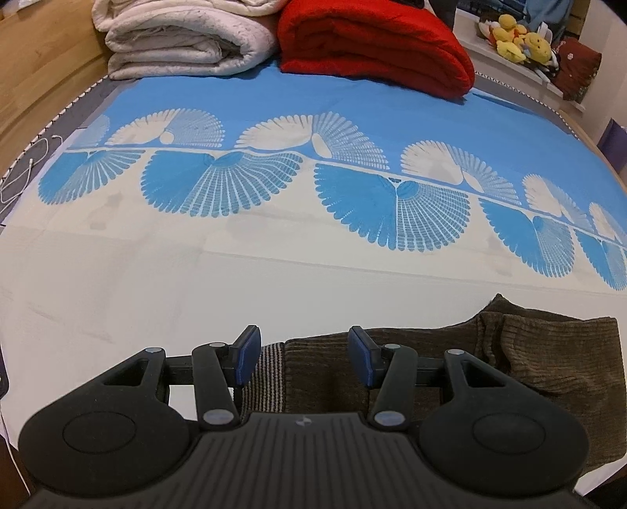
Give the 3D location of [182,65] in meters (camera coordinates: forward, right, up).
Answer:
(0.666, -0.376, 0.596)

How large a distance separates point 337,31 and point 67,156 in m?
0.741

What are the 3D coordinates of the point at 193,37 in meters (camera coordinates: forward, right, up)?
(0.595, -0.324, 0.646)

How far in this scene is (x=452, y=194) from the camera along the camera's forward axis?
0.478 meters

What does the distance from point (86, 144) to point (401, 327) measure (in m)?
0.747

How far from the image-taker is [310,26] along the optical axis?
573mm

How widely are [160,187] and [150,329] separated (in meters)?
0.246

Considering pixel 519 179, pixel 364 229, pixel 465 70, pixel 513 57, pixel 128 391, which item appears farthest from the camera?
pixel 513 57

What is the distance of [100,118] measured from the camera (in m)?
0.562

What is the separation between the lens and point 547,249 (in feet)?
1.411

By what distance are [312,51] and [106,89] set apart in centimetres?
67.0

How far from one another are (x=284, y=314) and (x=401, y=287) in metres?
0.154

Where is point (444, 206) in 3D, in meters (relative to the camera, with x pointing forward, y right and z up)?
(0.457, 0.235, 0.100)

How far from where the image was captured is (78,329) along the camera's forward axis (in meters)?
0.290

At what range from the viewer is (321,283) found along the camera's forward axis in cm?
35.9

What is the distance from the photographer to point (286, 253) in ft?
1.248

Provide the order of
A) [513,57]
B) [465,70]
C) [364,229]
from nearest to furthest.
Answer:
[364,229]
[465,70]
[513,57]

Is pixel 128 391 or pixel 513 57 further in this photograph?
pixel 513 57

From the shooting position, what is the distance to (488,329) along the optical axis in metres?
0.286

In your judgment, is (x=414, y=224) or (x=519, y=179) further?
(x=519, y=179)

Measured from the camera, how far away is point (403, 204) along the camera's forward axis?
44.9cm

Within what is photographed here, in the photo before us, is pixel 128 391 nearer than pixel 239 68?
Yes

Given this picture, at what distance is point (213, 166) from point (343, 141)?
0.250 meters
